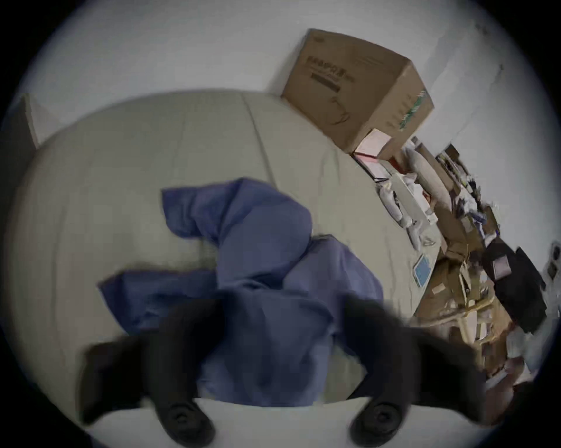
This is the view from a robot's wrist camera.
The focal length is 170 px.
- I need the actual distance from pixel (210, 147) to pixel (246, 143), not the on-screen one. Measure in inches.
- about 3.5in
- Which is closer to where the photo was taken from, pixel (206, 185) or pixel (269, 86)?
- pixel (206, 185)
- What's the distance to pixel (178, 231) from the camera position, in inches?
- about 8.1in
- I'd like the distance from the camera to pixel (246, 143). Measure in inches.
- about 14.5in
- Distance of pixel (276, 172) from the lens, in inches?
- about 13.8in
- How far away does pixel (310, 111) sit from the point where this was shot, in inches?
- about 27.1in
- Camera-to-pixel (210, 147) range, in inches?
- about 12.6in
